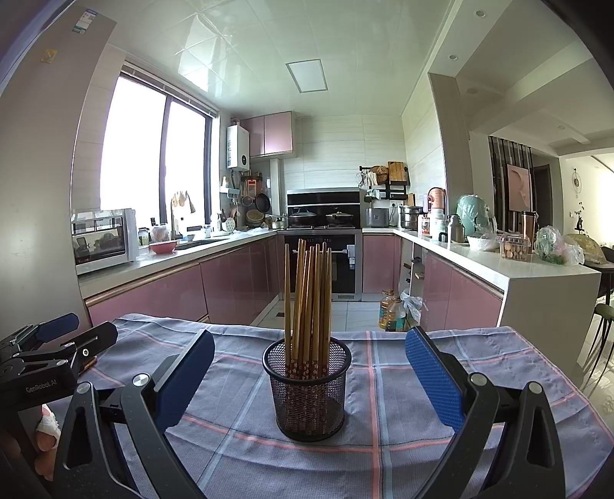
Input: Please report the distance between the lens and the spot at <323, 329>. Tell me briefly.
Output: Along the camera's viewing axis, the spot at <323, 329> is 25.8 centimeters out.
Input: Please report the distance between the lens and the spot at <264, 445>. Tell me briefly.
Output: Along the camera's viewing axis, the spot at <264, 445> is 20.0 centimeters out.
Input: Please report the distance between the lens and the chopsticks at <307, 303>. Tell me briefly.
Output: Along the camera's viewing axis, the chopsticks at <307, 303> is 27.2 centimeters out.
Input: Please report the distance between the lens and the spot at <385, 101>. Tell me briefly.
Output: Along the camera's viewing axis, the spot at <385, 101> is 214.2 centimeters out.
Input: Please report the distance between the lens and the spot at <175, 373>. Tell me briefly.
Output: Along the camera's viewing axis, the spot at <175, 373> is 7.3 centimeters out.
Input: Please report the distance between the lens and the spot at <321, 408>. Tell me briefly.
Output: Along the camera's viewing axis, the spot at <321, 408> is 20.1 centimeters out.
